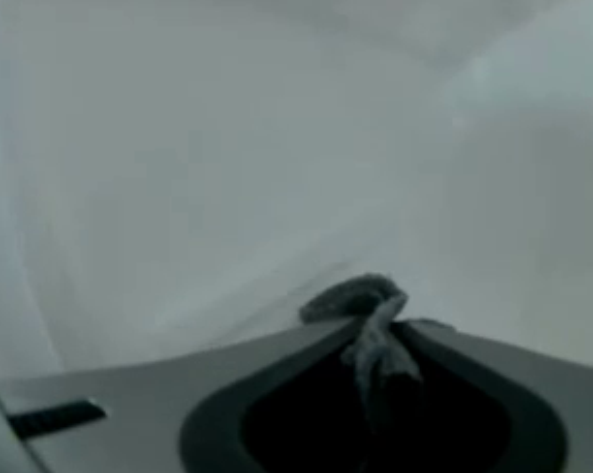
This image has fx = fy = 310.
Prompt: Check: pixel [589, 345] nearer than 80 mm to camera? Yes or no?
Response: no

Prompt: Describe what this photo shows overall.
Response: A piece of grey fabric is bunched up at the dark opening of a gripper along the bottom of the view. Behind it is a pale, blurry, mostly plain white surface with faint lines and shading. The lighting is dim.

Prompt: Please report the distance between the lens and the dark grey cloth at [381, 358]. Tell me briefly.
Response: It's roughly 99 mm from the lens.

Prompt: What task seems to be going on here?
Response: Handling a piece of grey fabric

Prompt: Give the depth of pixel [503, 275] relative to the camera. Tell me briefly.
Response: Close to 138 mm.

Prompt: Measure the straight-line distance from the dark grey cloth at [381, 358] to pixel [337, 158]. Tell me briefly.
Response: I'd say 115 mm.

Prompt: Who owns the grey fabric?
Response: The photo doesn't show who owns it, so I can't tell.

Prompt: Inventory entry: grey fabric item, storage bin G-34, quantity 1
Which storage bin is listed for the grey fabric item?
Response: The listed storage bin is G-34.

